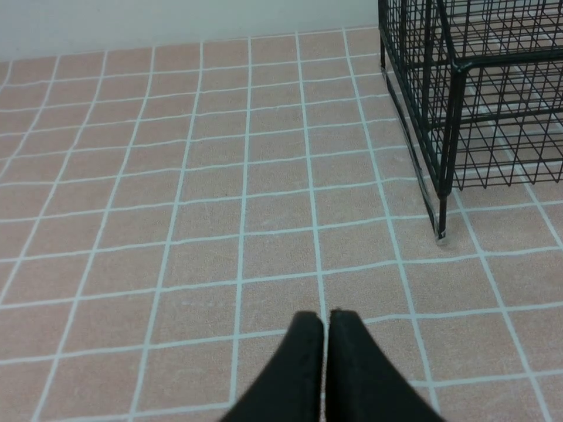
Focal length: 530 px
Euclidean distance the surface at x=153, y=289 to the surface at x=545, y=350: 21.7 cm
the surface at x=153, y=289 distance from lens: 31.7 cm
closer to camera (the surface at x=366, y=346 vs the surface at x=545, y=350): the surface at x=366, y=346
the surface at x=207, y=186 distance from viewpoint: 38.5 cm
